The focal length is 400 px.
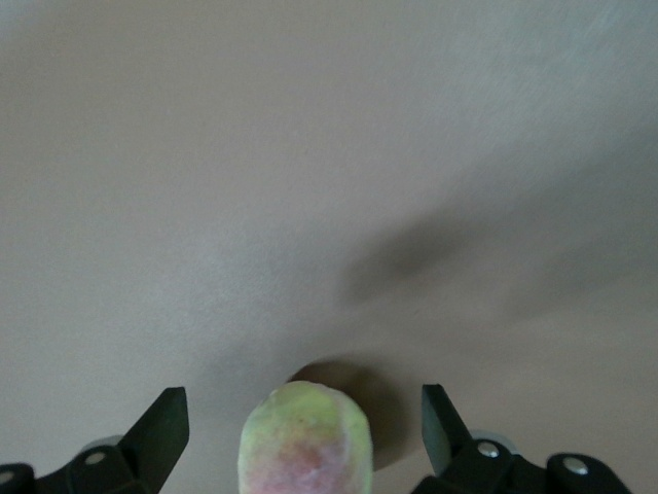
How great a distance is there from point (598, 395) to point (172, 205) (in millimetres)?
255

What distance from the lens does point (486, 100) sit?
18.7 centimetres

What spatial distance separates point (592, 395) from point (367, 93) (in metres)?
0.19

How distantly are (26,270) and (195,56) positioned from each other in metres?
0.19

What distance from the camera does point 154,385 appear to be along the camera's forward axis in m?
0.27

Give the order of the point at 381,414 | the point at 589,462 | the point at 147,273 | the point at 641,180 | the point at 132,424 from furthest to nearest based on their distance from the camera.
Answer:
1. the point at 132,424
2. the point at 147,273
3. the point at 381,414
4. the point at 641,180
5. the point at 589,462

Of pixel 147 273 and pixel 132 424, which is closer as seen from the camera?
pixel 147 273

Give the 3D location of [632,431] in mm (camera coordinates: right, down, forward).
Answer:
(152, 92, 199)

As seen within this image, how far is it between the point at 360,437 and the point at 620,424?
13.2 centimetres

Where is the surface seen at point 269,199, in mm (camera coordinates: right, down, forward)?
(-34, -28, 223)

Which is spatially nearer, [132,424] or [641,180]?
[641,180]

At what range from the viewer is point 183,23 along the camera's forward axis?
216mm

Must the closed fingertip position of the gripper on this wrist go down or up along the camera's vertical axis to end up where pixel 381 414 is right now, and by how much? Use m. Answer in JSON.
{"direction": "down", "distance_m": 0.037}

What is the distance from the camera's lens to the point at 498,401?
0.21 meters

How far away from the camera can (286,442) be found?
0.19 meters

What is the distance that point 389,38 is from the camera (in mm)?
193

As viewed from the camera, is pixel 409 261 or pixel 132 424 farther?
pixel 132 424

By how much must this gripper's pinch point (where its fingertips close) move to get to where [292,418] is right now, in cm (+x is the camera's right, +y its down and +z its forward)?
(-0.8, 2.4, 3.2)

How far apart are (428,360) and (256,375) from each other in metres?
0.10

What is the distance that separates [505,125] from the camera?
18.7 cm

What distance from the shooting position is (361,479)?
0.20 metres

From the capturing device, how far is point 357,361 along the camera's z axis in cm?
22.9

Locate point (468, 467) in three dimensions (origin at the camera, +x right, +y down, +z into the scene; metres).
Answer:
(0.034, 0.054, 0.097)

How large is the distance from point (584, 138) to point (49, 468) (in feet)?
1.38

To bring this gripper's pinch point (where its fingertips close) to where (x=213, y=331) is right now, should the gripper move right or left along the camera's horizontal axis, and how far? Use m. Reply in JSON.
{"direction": "left", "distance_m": 0.063}

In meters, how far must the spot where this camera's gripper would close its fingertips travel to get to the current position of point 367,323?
0.07

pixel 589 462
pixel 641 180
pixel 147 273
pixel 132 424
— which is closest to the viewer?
pixel 589 462
